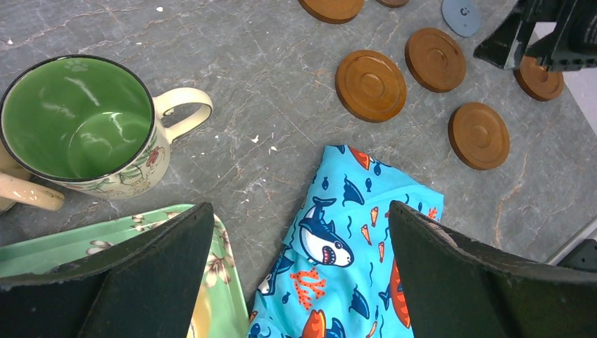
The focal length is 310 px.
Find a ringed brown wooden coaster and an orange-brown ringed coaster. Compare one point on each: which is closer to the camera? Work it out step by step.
Ringed brown wooden coaster: at (436, 63), depth: about 48.3 cm
Orange-brown ringed coaster: at (369, 79), depth: about 43.8 cm
Comparison: 43.8 < 48.3
Closer: orange-brown ringed coaster
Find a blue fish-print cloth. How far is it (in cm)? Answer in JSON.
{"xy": [326, 297], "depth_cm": 32.9}
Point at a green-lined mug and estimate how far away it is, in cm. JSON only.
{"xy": [86, 136], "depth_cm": 31.2}
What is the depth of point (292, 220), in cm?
36.8
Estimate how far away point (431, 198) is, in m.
0.380
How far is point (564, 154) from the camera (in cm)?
53.4
